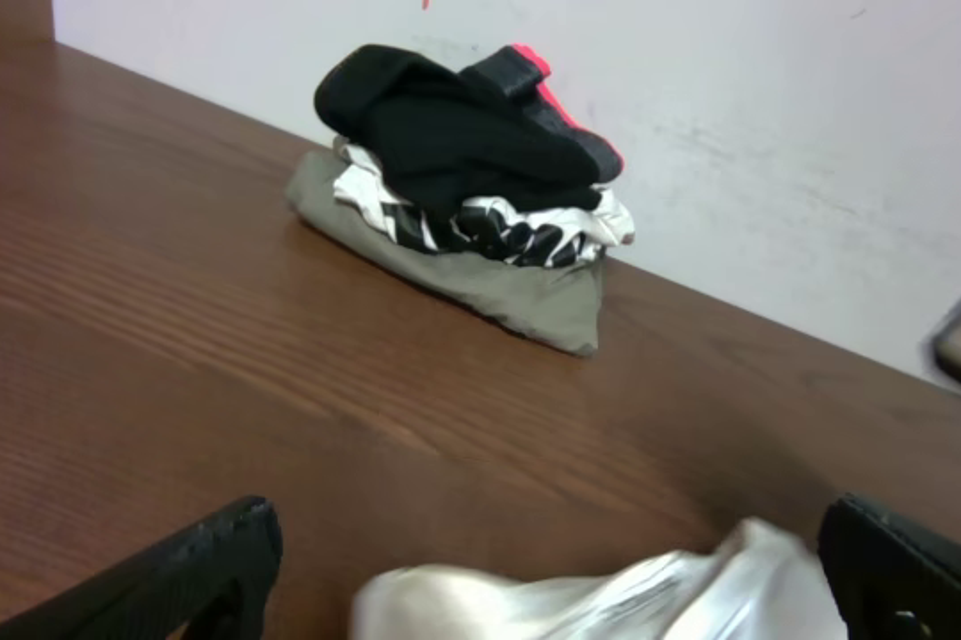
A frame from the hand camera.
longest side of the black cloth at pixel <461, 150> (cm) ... 19.3
